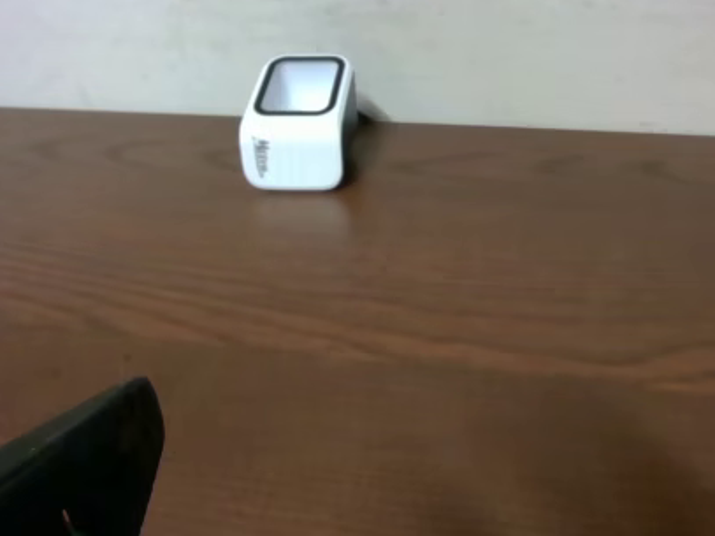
**What's the lateral misalignment of the white scanner relative to the jaws? I need it in mm.**
My estimate is 116 mm to the left.

**So how far away from us is the white scanner in this picture? I need it in mm.**
It's roughly 467 mm from the lens.

